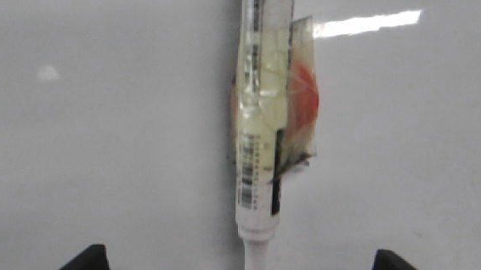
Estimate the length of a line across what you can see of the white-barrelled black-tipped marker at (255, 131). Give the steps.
Actual size ≈ 1.6 cm
Opposite edges: (234, 130), (284, 133)
Apparent size = √((284 − 234)² + (133 − 130)²) = 50 px
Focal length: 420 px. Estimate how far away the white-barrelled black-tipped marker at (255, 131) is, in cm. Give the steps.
Distance from the camera = focal length × actual size ÷ apparent size = 420 × 1.6 ÷ 50 = 13.4 cm
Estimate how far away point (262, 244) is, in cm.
14.1
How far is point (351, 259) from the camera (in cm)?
16.2
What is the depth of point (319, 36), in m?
0.143
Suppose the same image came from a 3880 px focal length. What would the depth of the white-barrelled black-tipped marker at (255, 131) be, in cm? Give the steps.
Distance from the camera = focal length × actual size ÷ apparent size = 3880 × 1.6 ÷ 50 = 124.2 cm
